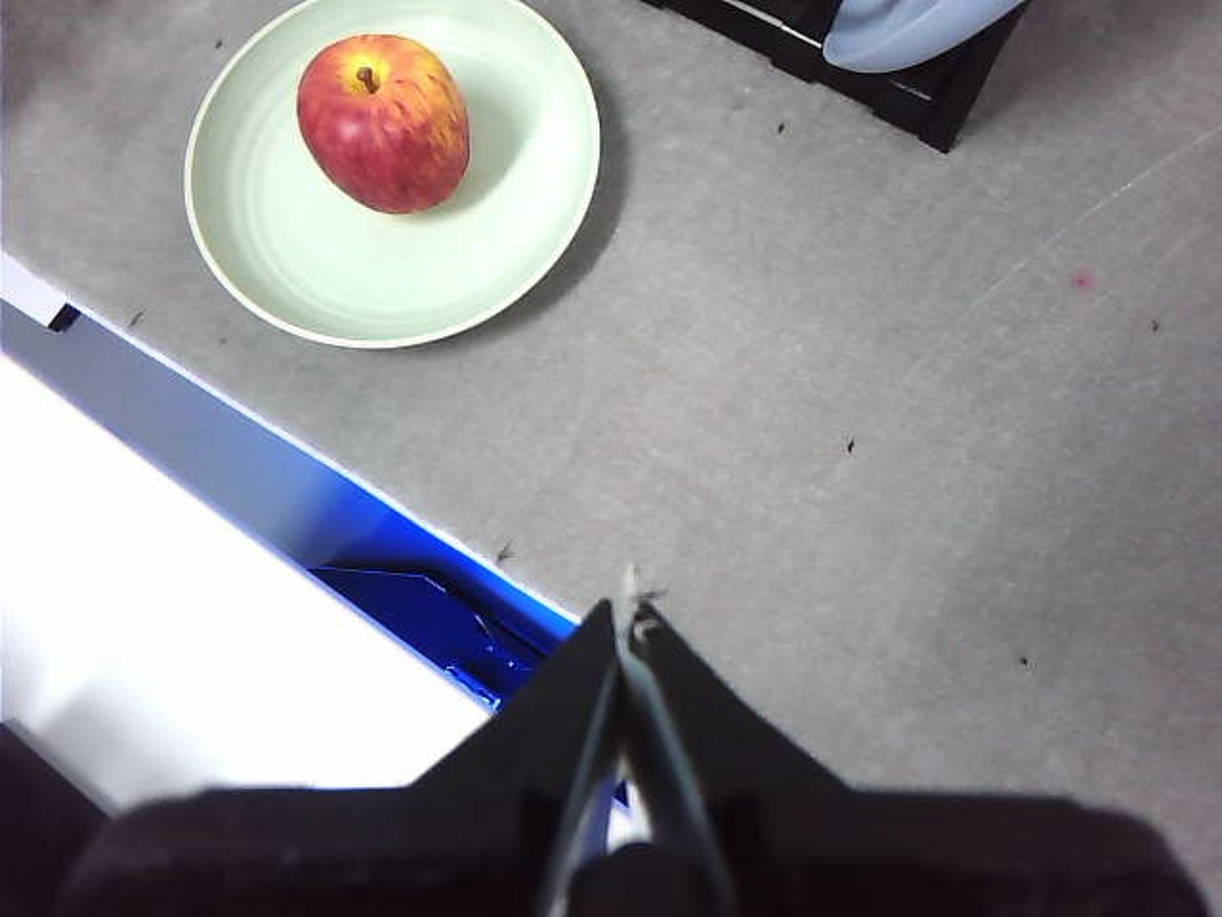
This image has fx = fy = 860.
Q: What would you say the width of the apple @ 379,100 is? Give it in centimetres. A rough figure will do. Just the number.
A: 7
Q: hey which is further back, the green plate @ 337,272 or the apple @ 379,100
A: green plate
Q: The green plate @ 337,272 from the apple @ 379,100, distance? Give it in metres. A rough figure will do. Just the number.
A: 0.09
